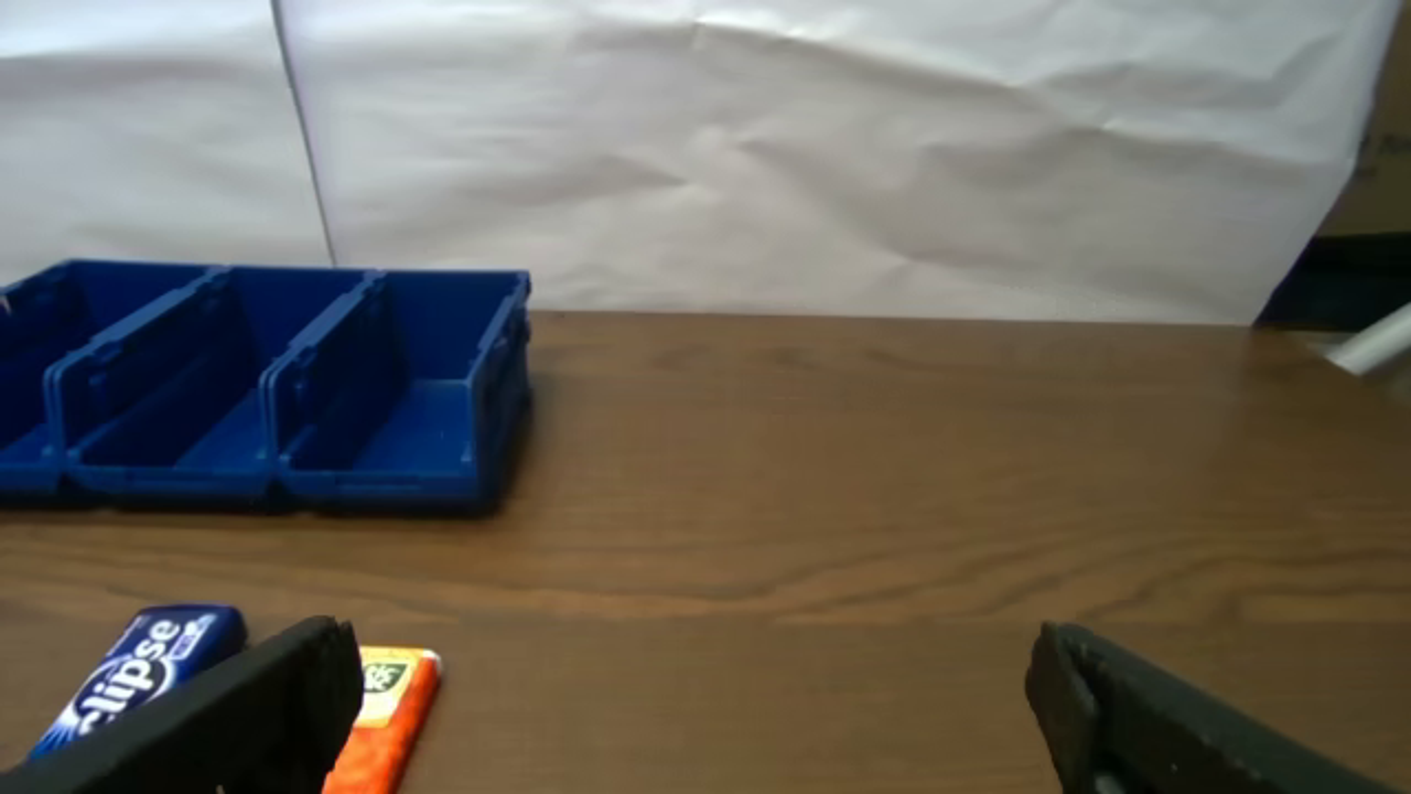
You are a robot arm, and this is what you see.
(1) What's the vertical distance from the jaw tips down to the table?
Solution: approx. 17.1 cm
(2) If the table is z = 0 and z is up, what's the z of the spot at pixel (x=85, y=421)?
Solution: approx. 5.2 cm
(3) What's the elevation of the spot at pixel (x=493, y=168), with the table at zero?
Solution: approx. 12.3 cm
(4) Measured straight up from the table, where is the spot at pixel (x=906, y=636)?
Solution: approx. 0.0 cm
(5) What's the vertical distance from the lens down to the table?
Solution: approx. 24.8 cm
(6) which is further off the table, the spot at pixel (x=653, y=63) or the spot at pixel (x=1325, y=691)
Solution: the spot at pixel (x=653, y=63)
